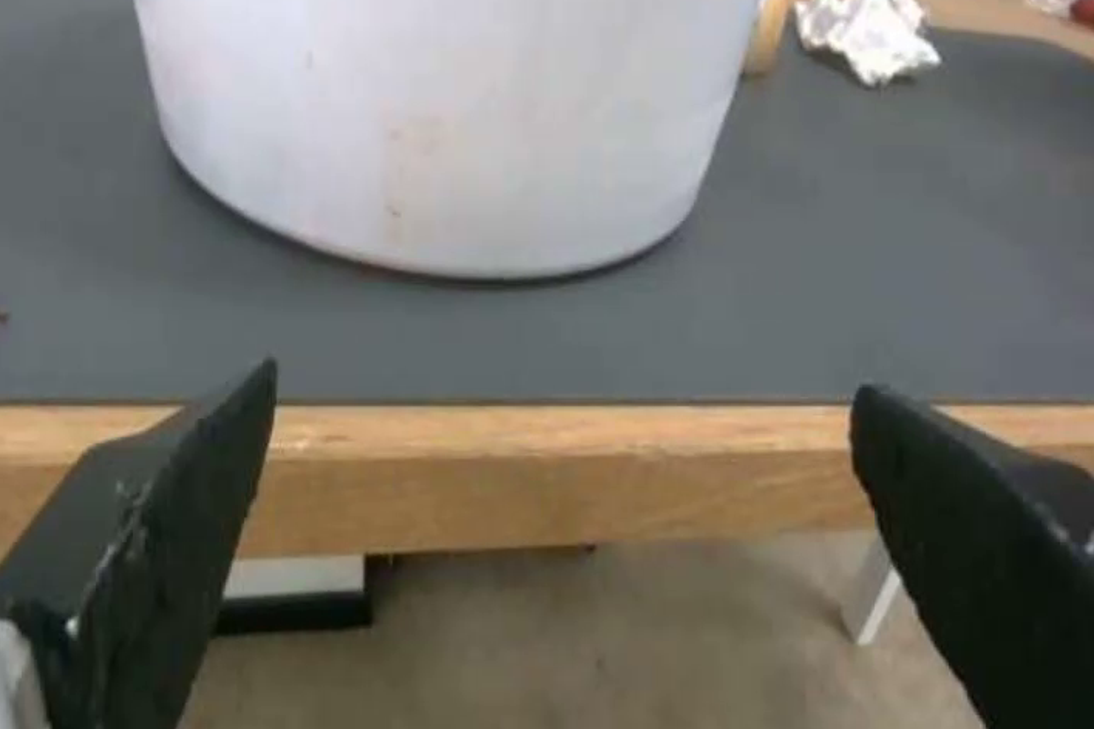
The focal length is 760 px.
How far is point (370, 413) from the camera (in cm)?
16.8
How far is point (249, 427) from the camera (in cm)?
11.7
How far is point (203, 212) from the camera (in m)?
0.212
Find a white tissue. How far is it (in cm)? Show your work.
Position in the image: (872, 25)
Endpoints: (808, 50), (923, 14)
Size in the image = √((923 - 808)² + (50 - 14)²) = 121 px
Actual size ≈ 6.6 cm
Distance = focal length × actual size / size in the image = 760 × 6.6 / 121 = 41.5 cm
